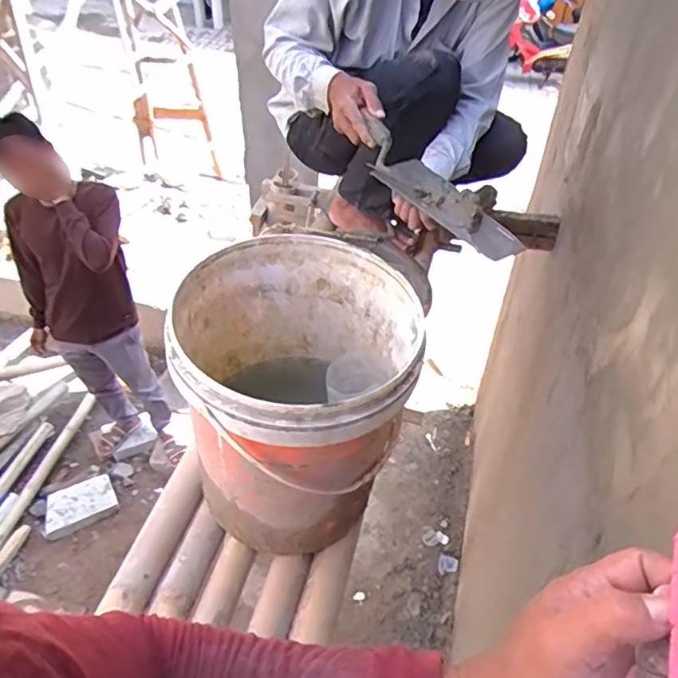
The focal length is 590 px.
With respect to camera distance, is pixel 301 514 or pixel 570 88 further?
pixel 570 88

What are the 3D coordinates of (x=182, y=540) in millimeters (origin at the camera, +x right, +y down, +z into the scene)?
(-245, 315, 922)

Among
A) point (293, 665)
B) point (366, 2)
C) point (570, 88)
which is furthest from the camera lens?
point (570, 88)

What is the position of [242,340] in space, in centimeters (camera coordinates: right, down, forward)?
(-15.0, 0.2, 91.9)

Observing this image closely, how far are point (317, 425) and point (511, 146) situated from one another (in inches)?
36.75

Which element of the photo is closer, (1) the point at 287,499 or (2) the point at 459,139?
(1) the point at 287,499

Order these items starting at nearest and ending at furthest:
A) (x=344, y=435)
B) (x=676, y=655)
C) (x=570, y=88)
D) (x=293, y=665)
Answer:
(x=676, y=655), (x=293, y=665), (x=344, y=435), (x=570, y=88)

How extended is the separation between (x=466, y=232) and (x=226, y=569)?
65.1cm

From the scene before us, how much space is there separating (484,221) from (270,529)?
0.590m

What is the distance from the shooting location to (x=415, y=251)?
142.8 cm

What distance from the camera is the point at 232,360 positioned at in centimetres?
90.9

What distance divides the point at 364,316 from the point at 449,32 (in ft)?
2.294

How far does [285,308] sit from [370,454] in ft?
0.922

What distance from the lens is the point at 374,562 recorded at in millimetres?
2655

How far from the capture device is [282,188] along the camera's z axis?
168.2 centimetres

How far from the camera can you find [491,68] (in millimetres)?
1241

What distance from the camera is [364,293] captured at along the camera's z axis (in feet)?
2.729

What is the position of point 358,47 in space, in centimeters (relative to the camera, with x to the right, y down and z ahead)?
(3.9, -58.0, 117.5)

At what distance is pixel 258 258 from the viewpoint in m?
0.815

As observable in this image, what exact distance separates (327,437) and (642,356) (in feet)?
1.473

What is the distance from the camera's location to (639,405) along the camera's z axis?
76.6 cm

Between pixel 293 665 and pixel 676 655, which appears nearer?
pixel 676 655

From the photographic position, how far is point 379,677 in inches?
12.88
